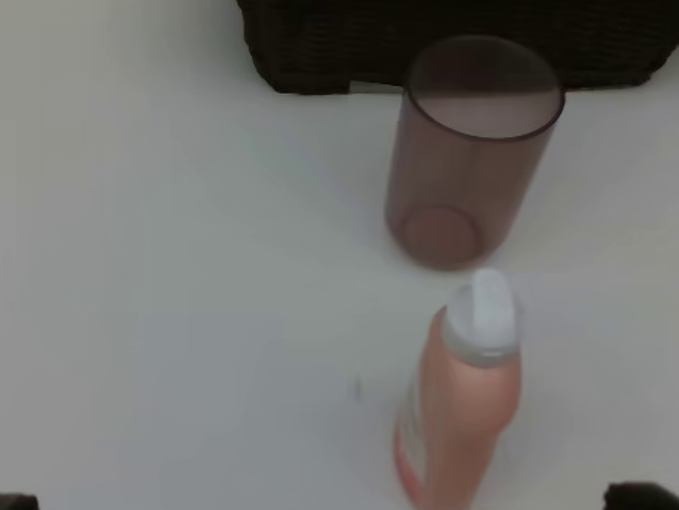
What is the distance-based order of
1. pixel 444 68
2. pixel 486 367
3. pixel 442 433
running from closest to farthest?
pixel 486 367 → pixel 442 433 → pixel 444 68

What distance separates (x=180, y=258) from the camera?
0.461 m

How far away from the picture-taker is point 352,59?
51.2cm

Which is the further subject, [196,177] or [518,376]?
[196,177]

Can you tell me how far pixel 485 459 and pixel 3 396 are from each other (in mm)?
216

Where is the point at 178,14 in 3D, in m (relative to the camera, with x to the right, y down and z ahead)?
(-0.100, -0.149, 0.572)

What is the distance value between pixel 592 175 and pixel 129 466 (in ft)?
0.977

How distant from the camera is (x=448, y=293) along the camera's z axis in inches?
18.22

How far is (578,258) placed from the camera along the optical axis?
48.4 cm

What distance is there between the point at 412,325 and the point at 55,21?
293 mm

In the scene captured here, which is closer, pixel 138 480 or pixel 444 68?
pixel 138 480

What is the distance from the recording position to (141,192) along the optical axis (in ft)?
1.592

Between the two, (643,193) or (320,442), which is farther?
(643,193)

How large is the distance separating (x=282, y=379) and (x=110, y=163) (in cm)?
16.2

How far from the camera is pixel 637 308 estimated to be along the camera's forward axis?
0.469m

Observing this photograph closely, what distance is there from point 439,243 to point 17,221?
21.5cm

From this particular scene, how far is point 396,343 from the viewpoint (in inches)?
17.43

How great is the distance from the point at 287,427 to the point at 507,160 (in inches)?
5.99

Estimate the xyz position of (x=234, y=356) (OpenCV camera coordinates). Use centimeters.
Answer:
(-5.0, 4.8, 43.0)

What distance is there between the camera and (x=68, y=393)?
411 mm

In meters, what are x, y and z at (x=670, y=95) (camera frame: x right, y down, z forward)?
(0.196, -0.094, 0.564)

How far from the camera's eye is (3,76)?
0.527 meters

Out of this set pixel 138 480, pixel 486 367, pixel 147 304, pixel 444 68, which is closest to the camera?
pixel 486 367
